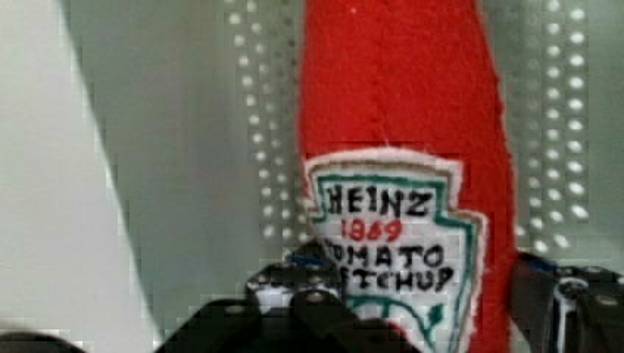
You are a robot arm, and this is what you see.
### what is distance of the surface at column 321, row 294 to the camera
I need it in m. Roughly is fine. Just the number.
0.11

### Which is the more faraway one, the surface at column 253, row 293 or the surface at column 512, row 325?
surface at column 512, row 325

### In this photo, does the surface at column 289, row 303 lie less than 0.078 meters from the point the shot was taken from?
No

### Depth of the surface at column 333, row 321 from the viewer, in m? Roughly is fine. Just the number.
0.10

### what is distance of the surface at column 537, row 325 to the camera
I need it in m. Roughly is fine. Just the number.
0.13

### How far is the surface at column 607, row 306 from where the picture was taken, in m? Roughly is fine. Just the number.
0.11

